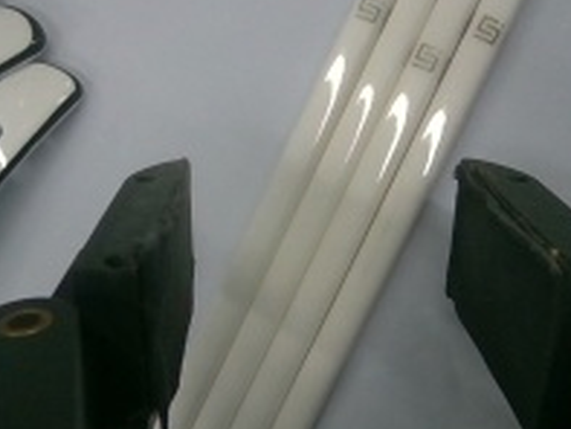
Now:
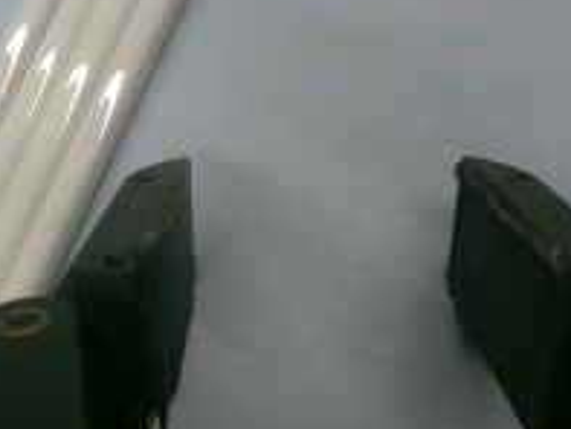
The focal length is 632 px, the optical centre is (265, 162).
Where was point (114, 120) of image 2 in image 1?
[391, 247]
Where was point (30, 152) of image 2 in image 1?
[308, 270]
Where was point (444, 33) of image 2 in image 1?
out of view
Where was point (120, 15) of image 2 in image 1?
[401, 135]
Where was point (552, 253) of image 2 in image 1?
on the gripper
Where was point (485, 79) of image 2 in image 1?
out of view
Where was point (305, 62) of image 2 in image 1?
out of view
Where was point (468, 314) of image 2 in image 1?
on the gripper
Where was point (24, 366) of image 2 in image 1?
on the gripper
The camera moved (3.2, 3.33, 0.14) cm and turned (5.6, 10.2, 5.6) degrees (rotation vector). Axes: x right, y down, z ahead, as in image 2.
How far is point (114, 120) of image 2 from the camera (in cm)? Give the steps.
Match in image 1: (391, 247)
Lens distortion: small
With the camera's turn undone = (391, 247) rotated by (-5.6, -10.2, -5.6) degrees = (289, 301)
Disparity in y = 301 - 120 = 181 px
Pixels from centre = 301 - 162 = 139 px
Depth = (focal length * move down - pixels from centre * move ahead) / disparity = (632 * 3.33 - 139 * 0.14) / 181 = (2104.56 - 19.46) / 181 = 2085.1 / 181 = 11.5 cm
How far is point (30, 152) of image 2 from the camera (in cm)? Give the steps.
Match in image 1: (308, 270)
Lens distortion: small
With the camera's turn undone = (308, 270) rotated by (-5.6, -10.2, -5.6) degrees = (209, 336)
Disparity in y = 336 - 152 = 184 px
Pixels from centre = 336 - 162 = 174 px
Depth = (focal length * move down - pixels from centre * move ahead) / disparity = (632 * 3.33 - 174 * 0.14) / 184 = (2104.56 - 24.36) / 184 = 2080.2 / 184 = 11.3 cm
